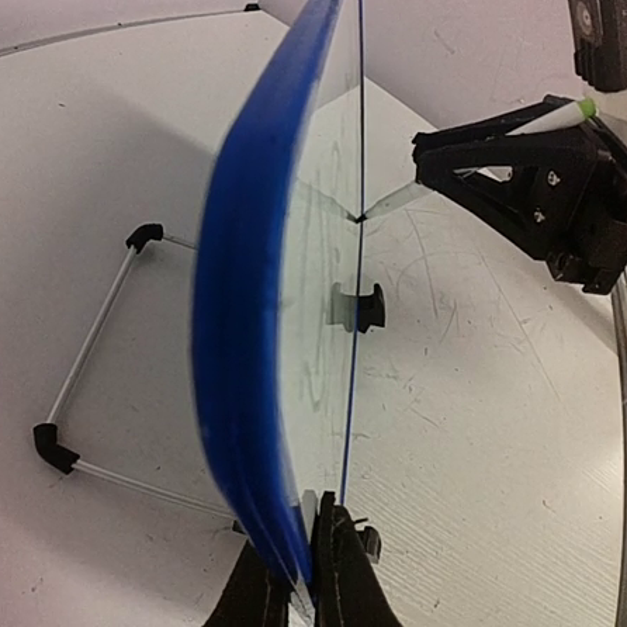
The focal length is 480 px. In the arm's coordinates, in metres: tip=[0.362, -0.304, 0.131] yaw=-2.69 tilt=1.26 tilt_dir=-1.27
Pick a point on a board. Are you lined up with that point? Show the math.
Board: pixel (245, 318)
Spot straight below the gripper: (182, 586)
Error right in the picture ≈ -0.034 m, after correcting for the viewing angle (in raw pixels, the point is right of the landing spot)
Error up in the picture ≈ 0.000 m
Picture right, in the arm's axes = (cos(yaw), sin(yaw)) = (cos(-2.69), sin(-2.69)) = (-0.900, -0.436)
Picture up, in the arm's axes = (-sin(yaw), cos(yaw)) = (0.436, -0.900)
Move = error right × picture right + error up × picture up = -0.034 × (-0.900, -0.436) + 0.000 × (0.436, -0.900) = (0.031, 0.015) m
Goal = tip + move = (0.362, -0.304) + (0.031, 0.015) = (0.393, -0.289) m
Distance to move = √(0.031² + 0.015²) = 0.034 m
Lined up (within 0.02 m)? 0.034 ≥ 0.02, so no
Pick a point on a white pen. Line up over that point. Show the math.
White pen: pixel (543, 121)
Spot straight below the gripper: (182, 586)
Error right in the picture ≈ 0.094 m
Error up in the picture ≈ 0.164 m
Picture right, in the arm's axes = (cos(yaw), sin(yaw)) = (cos(-2.69), sin(-2.69)) = (-0.900, -0.436)
Picture up, in the arm's axes = (-sin(yaw), cos(yaw)) = (0.436, -0.900)
Move = error right × picture right + error up × picture up = 0.094 × (-0.900, -0.436) + 0.164 × (0.436, -0.900) = (-0.013, -0.189) m
Goal = tip + move = (0.362, -0.304) + (-0.013, -0.189) = (0.349, -0.493) m
Distance to move = √((-0.013)² + (-0.189)²) = 0.189 m
Already lined up (within 0.02 m)? 0.189 ≥ 0.02, so no
